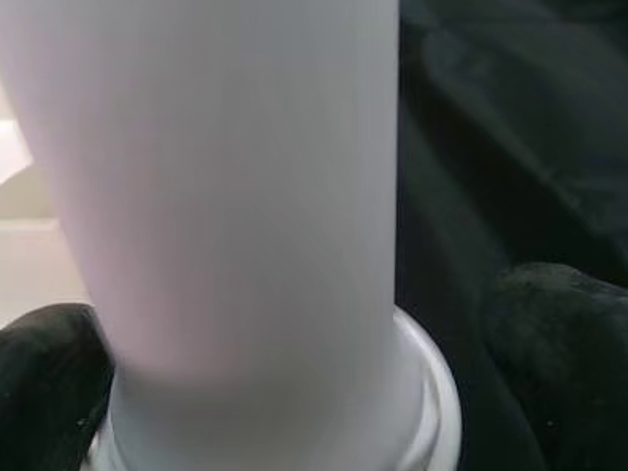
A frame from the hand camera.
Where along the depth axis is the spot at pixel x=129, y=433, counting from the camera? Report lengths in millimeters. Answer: 79 mm
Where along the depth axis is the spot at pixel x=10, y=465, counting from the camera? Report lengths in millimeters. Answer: 61 mm
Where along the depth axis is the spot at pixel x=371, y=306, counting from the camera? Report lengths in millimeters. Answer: 69 mm
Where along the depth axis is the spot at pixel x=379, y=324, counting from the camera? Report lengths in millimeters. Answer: 71 mm
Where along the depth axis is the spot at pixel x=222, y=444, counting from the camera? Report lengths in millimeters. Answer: 71 mm
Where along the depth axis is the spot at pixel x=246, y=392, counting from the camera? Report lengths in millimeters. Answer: 67 mm
